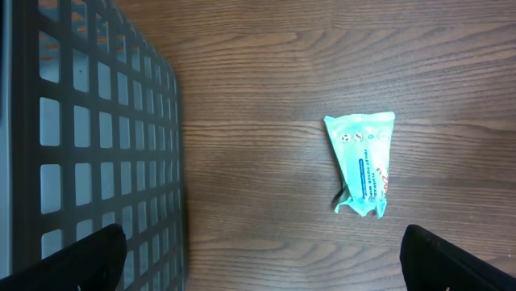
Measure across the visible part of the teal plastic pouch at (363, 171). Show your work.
True size ≈ 12.7 cm
Opposite edges: (359, 113), (366, 213)
Apparent size = √((366 − 359)² + (213 − 113)²) = 100 px
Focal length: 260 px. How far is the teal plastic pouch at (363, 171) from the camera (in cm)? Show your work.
Distance = focal length × true size ÷ apparent size = 260 × 12.7 ÷ 100 = 33.0 cm
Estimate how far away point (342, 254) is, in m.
0.342
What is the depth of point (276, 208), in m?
0.356
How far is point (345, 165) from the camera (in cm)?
32.0
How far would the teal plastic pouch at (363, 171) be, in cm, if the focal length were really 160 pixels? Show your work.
Distance = focal length × true size ÷ apparent size = 160 × 12.7 ÷ 100 = 20.3 cm
